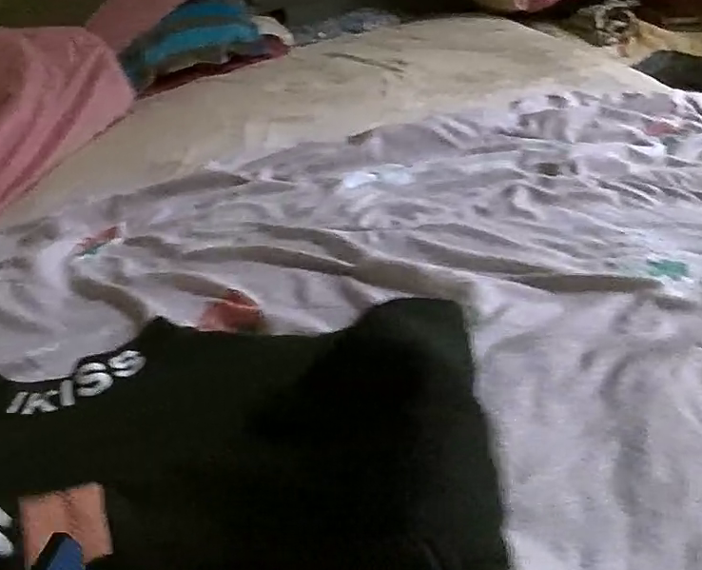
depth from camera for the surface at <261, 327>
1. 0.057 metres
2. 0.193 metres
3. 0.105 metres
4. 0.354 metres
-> 4.
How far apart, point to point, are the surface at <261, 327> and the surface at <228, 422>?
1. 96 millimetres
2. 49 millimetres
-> 1.
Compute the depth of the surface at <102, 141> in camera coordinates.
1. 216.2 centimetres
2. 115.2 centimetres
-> 2.
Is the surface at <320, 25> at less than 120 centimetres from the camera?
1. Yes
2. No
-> 2.
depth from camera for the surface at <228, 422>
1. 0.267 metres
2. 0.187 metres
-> 1.
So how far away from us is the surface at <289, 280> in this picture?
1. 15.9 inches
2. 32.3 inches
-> 1.
